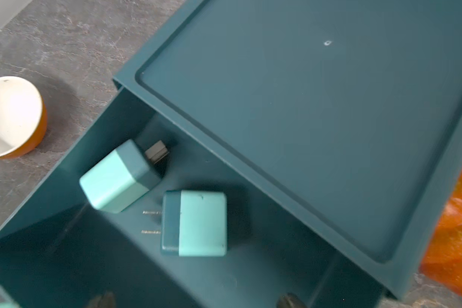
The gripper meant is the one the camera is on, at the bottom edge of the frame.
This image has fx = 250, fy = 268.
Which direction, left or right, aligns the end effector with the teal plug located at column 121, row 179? I'm going with left.
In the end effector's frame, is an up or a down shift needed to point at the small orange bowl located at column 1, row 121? Move the gripper down.
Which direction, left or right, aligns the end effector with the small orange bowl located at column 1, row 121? I'm going with left.
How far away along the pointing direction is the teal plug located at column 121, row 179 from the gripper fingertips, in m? 0.082 metres ahead.
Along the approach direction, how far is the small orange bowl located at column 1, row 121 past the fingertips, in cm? 30.2 centimetres or so.
